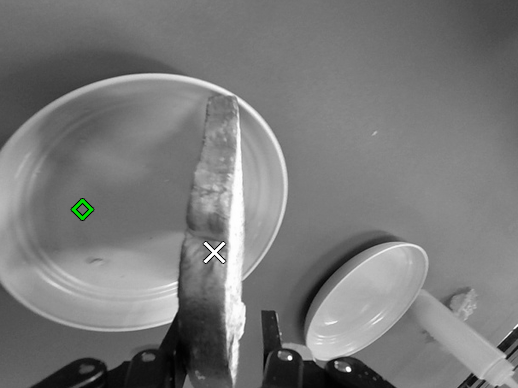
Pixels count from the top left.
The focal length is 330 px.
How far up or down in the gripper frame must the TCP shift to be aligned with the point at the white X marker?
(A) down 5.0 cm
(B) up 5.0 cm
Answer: (B) up 5.0 cm
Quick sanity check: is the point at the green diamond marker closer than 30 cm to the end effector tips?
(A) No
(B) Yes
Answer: (B) Yes
